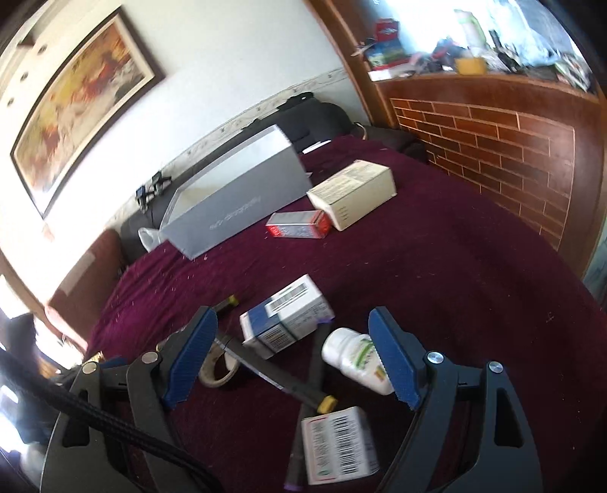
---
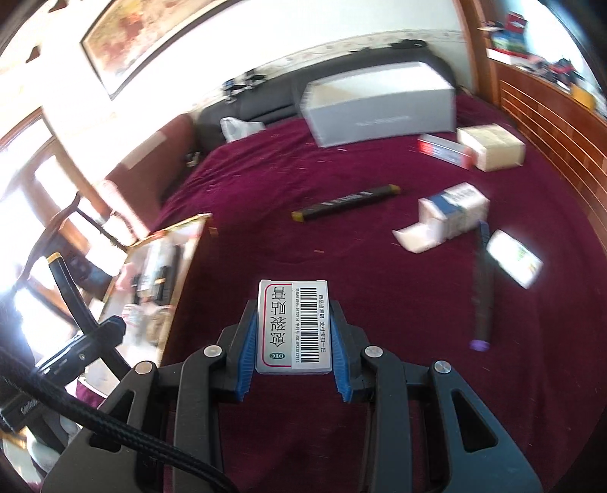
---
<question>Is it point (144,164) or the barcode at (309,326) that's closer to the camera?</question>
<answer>The barcode at (309,326) is in front.</answer>
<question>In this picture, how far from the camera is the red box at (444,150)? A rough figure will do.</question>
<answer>It's about 0.3 metres away.</answer>
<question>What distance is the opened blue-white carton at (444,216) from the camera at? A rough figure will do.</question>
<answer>Depth: 0.2 metres.</answer>
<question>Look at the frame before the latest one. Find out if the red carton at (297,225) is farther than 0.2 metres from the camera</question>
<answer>Yes</answer>
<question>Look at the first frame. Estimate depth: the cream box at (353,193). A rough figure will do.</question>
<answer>It's 0.3 metres away.</answer>
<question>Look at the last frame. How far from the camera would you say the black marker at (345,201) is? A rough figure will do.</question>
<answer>Somewhere near 0.3 metres.</answer>
